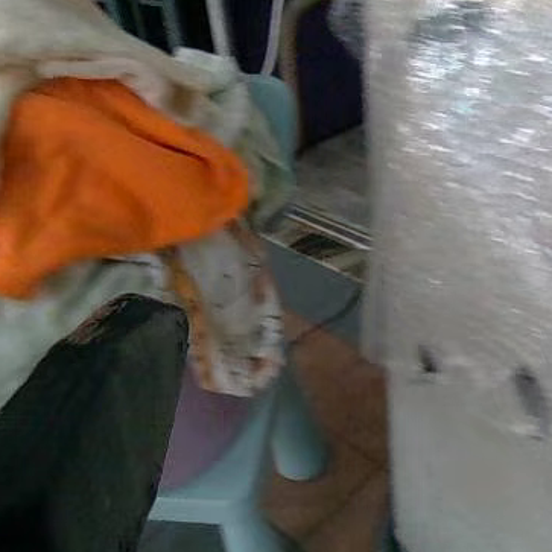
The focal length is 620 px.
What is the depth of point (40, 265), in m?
0.352
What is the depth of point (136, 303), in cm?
9.1
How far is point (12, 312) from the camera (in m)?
0.361
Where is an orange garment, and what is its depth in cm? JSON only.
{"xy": [107, 177], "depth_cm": 37.9}
